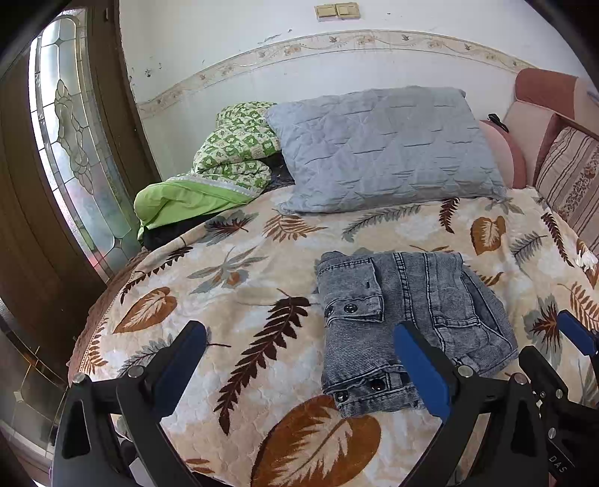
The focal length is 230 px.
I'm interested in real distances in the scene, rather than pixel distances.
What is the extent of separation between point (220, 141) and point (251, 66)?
47.0 cm

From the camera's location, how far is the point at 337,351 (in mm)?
212

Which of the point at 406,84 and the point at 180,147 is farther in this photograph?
the point at 180,147

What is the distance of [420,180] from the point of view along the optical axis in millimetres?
489

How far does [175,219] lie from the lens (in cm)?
59.7

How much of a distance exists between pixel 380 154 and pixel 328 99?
23.6cm

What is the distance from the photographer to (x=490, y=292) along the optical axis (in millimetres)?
232

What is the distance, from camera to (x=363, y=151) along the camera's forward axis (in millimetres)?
524

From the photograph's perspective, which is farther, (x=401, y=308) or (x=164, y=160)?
(x=164, y=160)

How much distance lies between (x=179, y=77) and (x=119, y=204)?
0.687 m

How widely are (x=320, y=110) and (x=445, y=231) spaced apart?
458mm

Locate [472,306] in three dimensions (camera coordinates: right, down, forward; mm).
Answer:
(226, 64, 231)

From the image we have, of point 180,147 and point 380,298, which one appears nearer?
point 380,298

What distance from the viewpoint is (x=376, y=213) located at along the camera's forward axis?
1.743 ft

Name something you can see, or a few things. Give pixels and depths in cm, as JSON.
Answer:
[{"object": "leaf-print bedspread", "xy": [239, 284], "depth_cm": 40.3}, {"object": "grey pillow", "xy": [381, 149], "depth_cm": 51.4}]

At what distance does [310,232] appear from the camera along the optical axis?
1.690 feet

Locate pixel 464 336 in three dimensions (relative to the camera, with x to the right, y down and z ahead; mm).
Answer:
(187, 89, 199)

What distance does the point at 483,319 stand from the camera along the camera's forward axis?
213 mm
